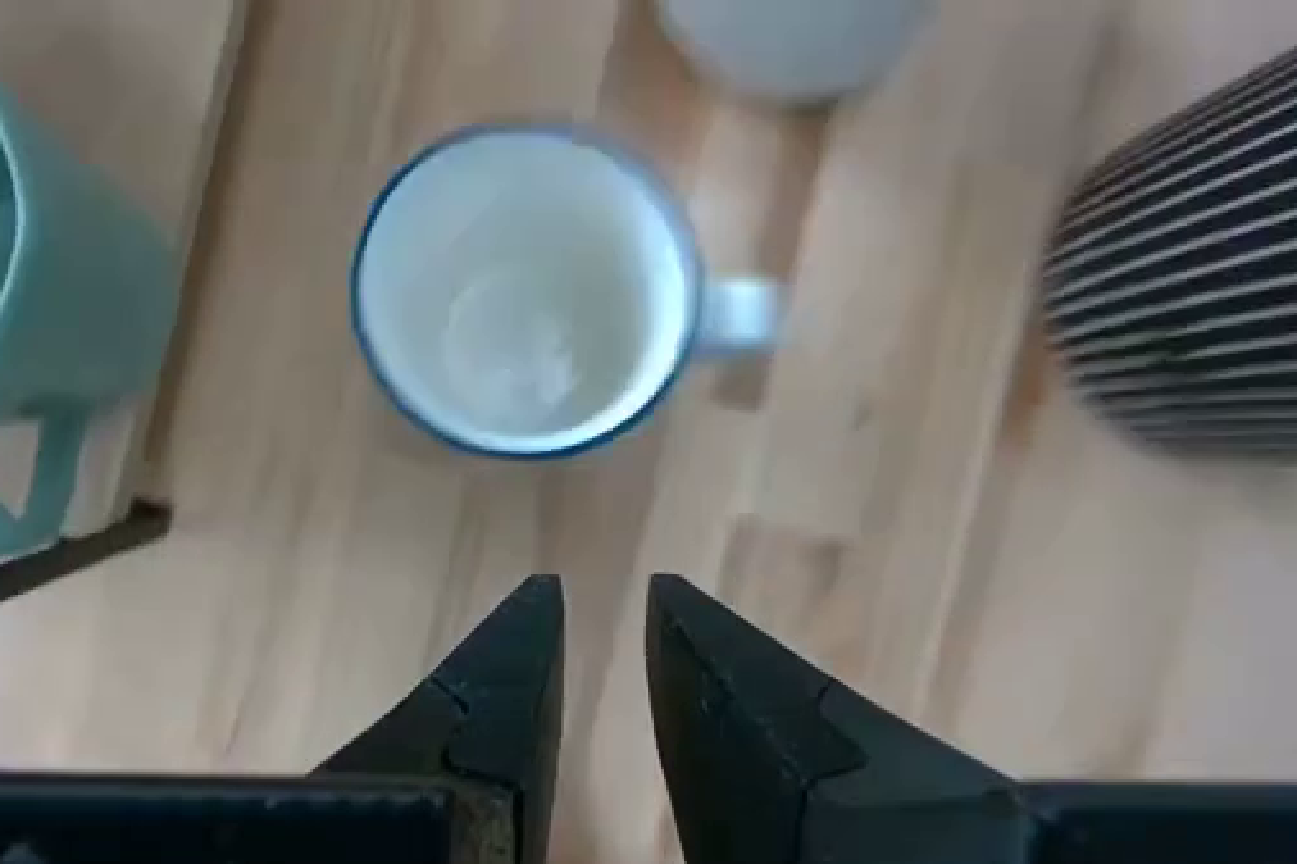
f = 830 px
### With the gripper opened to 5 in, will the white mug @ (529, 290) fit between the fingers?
Yes.

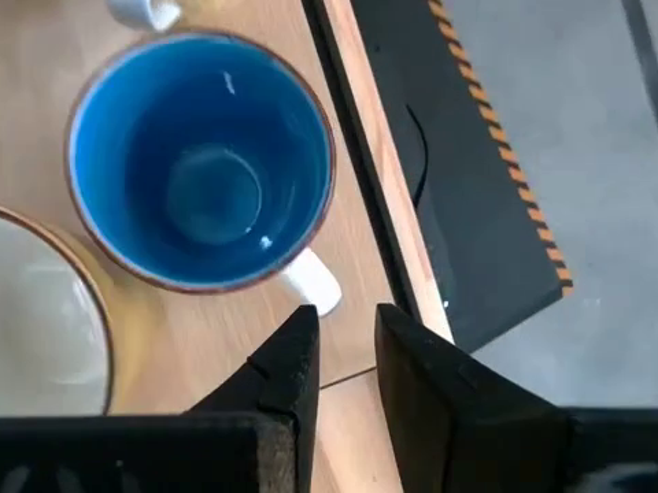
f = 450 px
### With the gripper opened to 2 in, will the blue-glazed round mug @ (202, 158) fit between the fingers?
No.

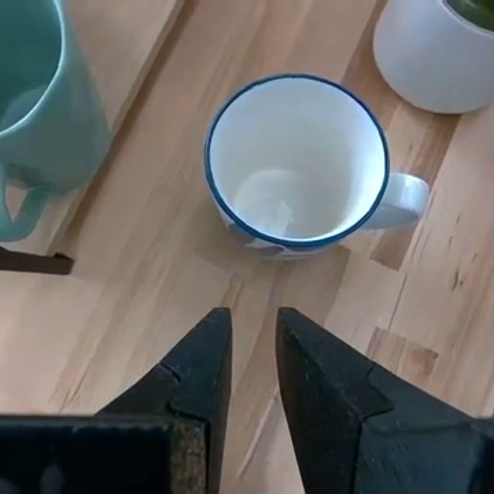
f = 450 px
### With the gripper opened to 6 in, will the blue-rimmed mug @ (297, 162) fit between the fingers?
Yes.

